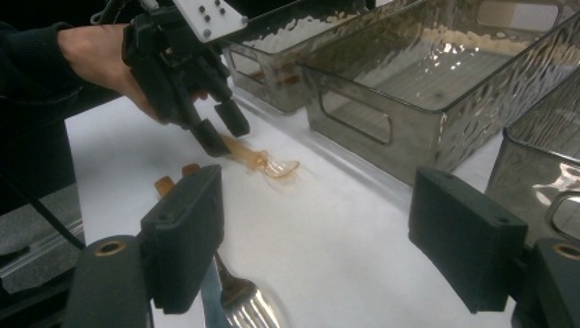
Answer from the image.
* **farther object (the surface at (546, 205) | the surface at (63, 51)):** the surface at (63, 51)
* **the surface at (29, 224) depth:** 128.3cm
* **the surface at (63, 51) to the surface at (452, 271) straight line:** 33.8cm
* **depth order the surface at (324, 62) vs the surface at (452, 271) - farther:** the surface at (324, 62)
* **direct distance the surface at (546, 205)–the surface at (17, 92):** 41.7cm
